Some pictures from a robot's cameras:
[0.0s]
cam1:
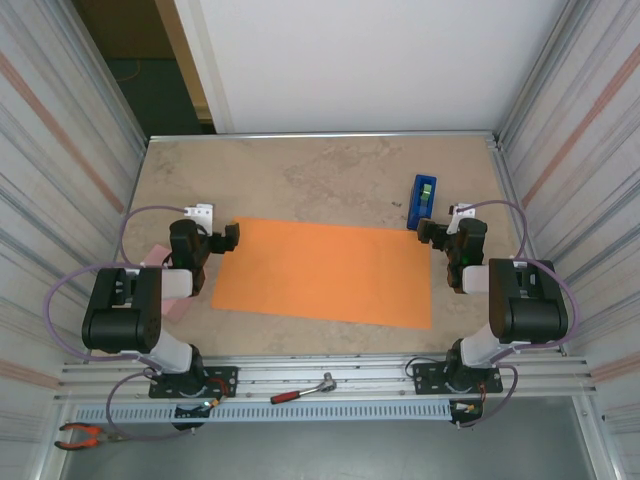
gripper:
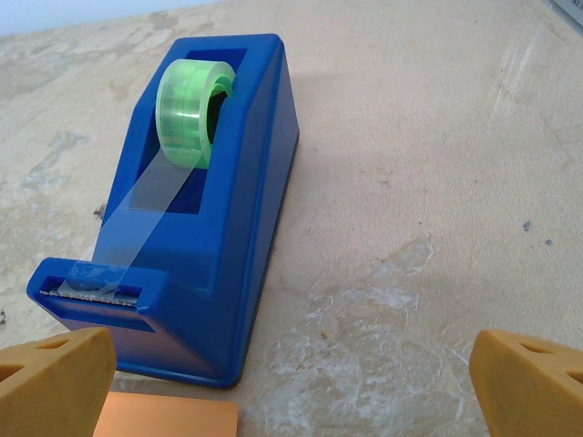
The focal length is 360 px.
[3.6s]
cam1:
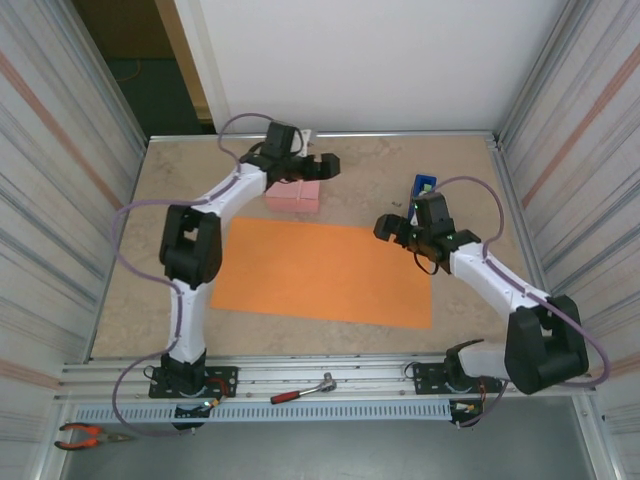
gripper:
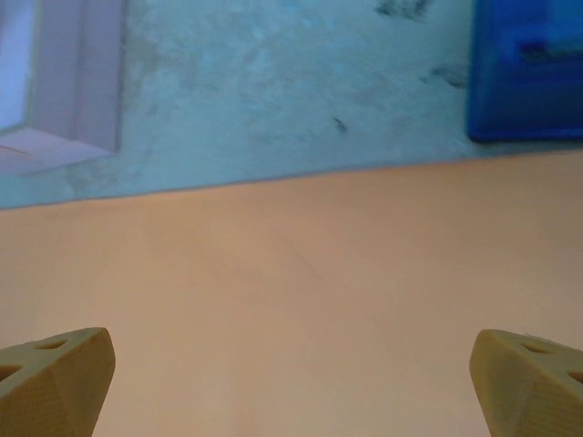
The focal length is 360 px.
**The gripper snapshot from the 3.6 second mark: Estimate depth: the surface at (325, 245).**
I'd estimate 8.0 inches.

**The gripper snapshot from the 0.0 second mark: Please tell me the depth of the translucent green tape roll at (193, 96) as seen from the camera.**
That's 5.3 inches.

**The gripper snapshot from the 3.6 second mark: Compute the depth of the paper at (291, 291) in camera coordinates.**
8.2 inches from the camera.

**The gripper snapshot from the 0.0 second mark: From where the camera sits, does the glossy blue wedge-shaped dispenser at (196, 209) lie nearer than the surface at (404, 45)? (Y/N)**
Y

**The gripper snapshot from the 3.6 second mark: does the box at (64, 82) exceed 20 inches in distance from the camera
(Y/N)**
N

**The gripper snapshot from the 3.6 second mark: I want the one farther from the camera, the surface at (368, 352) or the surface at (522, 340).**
The surface at (368, 352) is deeper.

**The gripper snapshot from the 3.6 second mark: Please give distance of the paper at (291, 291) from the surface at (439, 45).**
They're about 6.1 inches apart.

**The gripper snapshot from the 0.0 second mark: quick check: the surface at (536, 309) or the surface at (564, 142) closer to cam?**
The surface at (536, 309).

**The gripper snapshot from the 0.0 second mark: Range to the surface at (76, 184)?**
Depth: 9.0 inches.

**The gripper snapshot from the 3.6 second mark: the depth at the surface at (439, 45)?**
7.4 inches from the camera.

